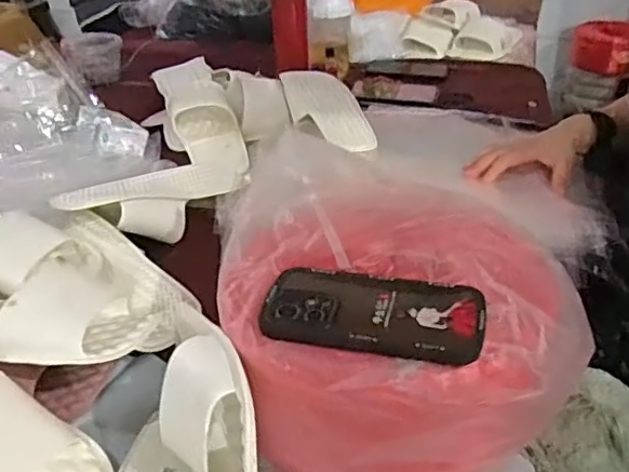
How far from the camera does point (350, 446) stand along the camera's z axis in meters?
0.478

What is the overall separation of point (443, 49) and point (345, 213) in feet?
3.505

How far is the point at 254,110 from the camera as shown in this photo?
39.62 inches

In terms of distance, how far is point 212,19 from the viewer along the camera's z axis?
148.2 cm

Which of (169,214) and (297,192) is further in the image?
(169,214)

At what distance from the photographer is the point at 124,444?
54.8 cm

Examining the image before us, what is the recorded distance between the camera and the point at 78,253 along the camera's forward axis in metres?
0.690

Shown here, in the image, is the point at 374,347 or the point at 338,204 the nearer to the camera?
the point at 374,347

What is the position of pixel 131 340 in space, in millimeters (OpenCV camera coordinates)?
(-158, 90, 568)

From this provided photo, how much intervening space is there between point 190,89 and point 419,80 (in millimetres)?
474

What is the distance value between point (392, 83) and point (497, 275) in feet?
2.710

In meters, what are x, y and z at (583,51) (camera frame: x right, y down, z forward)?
(1.079, -0.743, 2.622)

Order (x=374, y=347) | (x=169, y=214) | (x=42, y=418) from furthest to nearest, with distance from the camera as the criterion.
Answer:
(x=169, y=214) → (x=42, y=418) → (x=374, y=347)

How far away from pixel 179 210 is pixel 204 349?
0.339 m

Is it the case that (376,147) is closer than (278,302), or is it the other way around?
(278,302)

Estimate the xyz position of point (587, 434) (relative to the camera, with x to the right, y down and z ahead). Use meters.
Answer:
(0.234, 0.171, 0.559)

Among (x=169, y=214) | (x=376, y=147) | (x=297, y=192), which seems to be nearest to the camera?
(x=297, y=192)

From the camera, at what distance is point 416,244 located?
1.829 ft

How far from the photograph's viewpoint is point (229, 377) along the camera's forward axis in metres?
0.455

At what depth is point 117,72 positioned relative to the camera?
132.3 cm

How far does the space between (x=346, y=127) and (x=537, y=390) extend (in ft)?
1.993

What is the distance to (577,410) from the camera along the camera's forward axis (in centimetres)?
56.6

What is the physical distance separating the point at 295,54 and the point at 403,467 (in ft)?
3.025
